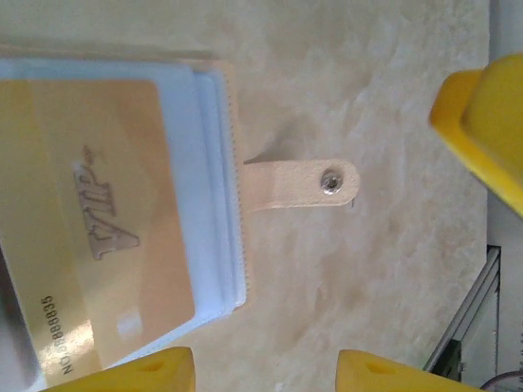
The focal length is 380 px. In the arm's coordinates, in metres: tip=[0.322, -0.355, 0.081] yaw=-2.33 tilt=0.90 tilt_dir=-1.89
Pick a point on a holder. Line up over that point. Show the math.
Holder: pixel (214, 190)
Where the gripper would land: (149, 317)
Error right in the image ≈ 0.029 m
Error up in the image ≈ 0.044 m
Image right, in the arm's axes = (cos(yaw), sin(yaw)) = (cos(-2.33), sin(-2.33)) = (-0.688, -0.725)
Image up, in the arm's axes = (-sin(yaw), cos(yaw)) = (0.725, -0.688)
Move = error right × image right + error up × image up = 0.029 × (-0.688, -0.725) + 0.044 × (0.725, -0.688) = (0.012, -0.051) m
Goal = tip + move = (0.322, -0.355) + (0.012, -0.051) = (0.334, -0.406) m
Distance to move = √(0.012² + (-0.051)²) = 0.052 m
Lined up already (within 0.02 m)? 0.052 ≥ 0.02, so no
